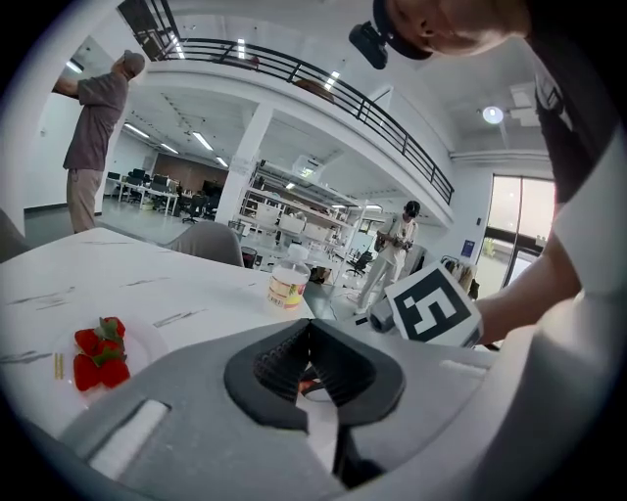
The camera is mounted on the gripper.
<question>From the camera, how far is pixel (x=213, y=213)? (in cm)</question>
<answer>568.5</answer>
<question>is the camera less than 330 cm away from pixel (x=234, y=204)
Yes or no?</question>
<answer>yes</answer>
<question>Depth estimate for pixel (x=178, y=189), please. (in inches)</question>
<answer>167.2</answer>
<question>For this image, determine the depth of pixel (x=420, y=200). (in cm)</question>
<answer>275.1</answer>
